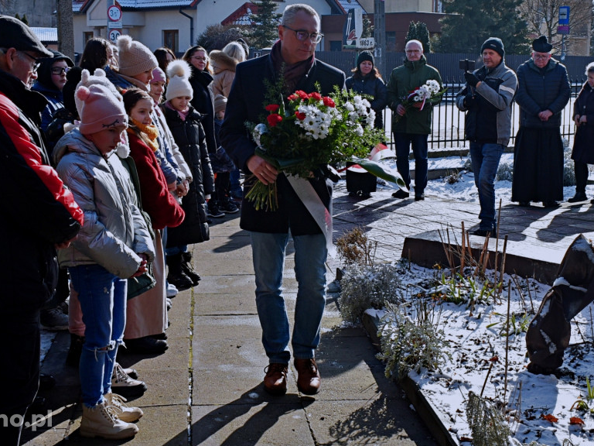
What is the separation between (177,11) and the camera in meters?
46.7

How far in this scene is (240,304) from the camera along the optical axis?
19.2 feet

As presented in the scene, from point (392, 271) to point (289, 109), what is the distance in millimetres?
1918

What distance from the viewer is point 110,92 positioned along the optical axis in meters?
3.72

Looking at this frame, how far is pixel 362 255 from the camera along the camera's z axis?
249 inches

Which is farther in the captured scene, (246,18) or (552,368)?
(246,18)

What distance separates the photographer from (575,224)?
8.72 meters

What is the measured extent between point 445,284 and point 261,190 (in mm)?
1970

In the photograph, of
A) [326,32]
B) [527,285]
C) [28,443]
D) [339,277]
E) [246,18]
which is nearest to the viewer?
[28,443]

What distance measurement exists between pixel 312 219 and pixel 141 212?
0.91m

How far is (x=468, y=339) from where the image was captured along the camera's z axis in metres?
4.68

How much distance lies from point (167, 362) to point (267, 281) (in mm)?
891

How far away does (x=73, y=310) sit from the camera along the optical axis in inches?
166

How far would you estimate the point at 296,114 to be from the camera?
3899 mm

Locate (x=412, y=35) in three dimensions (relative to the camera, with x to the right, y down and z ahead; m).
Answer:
(6.50, -10.55, 43.88)

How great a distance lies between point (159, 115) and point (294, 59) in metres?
1.61

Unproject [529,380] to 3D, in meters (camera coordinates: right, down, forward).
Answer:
(1.20, 0.82, 4.05)

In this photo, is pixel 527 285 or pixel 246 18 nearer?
pixel 527 285

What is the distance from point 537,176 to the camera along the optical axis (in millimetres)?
9765

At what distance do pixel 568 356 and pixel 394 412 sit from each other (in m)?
1.09

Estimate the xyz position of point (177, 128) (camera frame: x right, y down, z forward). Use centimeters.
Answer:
(-99, -78, 644)

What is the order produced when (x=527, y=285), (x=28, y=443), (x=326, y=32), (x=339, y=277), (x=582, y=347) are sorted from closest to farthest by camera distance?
(x=28, y=443) → (x=582, y=347) → (x=527, y=285) → (x=339, y=277) → (x=326, y=32)

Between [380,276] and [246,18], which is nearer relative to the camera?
[380,276]
